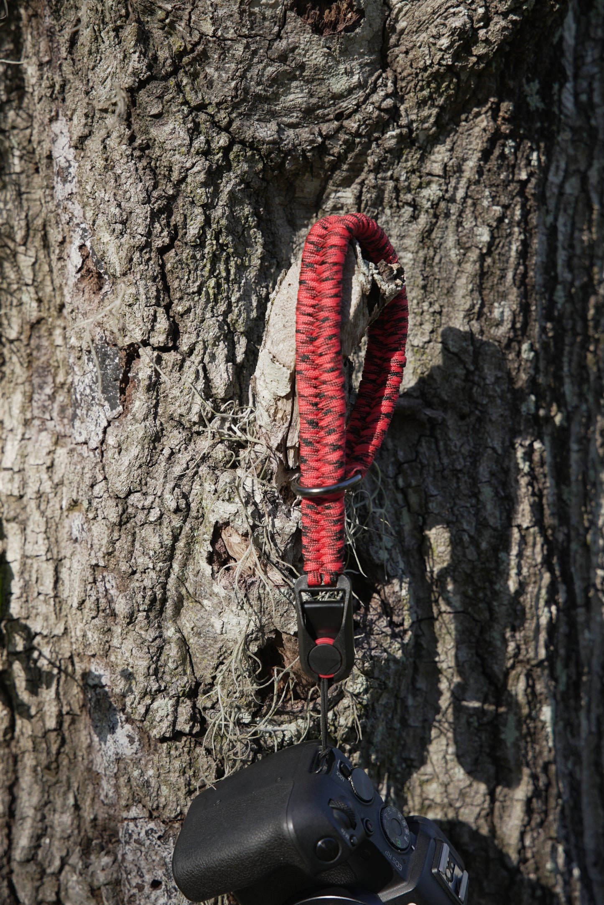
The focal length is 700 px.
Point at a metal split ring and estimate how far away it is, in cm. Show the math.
Position in the image: (328, 488)
Edge pixels: (294, 491), (362, 480)
Apparent size = sqrt((362 - 294)^2 + (491 - 480)^2) = 69 px
Real size: about 3.4 cm
Depth = focal length * real size / apparent size = 700 * 3.4 / 69 = 34.5 cm
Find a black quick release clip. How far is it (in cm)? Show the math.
Position in the image: (324, 629)
Edge pixels: (321, 585), (330, 678)
Apparent size = sqrt((330 - 321)^2 + (678 - 585)^2) = 93 px
Real size: about 4.6 cm
Depth = focal length * real size / apparent size = 700 * 4.6 / 93 = 34.6 cm
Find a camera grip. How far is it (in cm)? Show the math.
Position in the image: (239, 831)
Edge pixels: (184, 894), (314, 744)
Apparent size = sqrt((314 - 184)^2 + (894 - 744)^2) = 198 px
Real size: about 9.2 cm
Depth = focal length * real size / apparent size = 700 * 9.2 / 198 = 32.5 cm
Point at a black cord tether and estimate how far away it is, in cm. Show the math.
Position in the image: (324, 719)
Edge pixels: (324, 679), (324, 757)
Apparent size = 757 - 679 = 78 px
Real size: about 3.8 cm
Depth = focal length * real size / apparent size = 700 * 3.8 / 78 = 34.1 cm
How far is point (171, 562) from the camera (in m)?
0.386
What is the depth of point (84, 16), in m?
0.384
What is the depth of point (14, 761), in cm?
43.7
